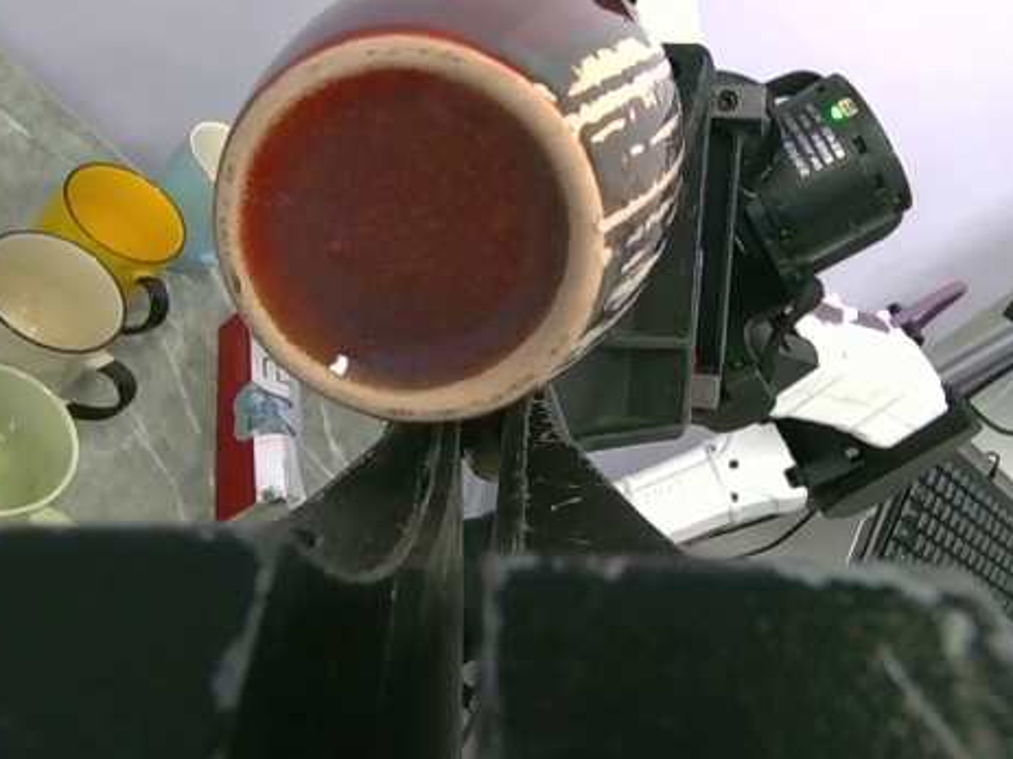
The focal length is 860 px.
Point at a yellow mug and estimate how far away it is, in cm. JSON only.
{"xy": [112, 211], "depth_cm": 59.4}
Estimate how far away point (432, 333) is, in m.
0.09
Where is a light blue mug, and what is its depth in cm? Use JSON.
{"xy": [191, 171], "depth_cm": 64.6}
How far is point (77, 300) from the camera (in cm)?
54.2
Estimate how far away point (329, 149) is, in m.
0.09
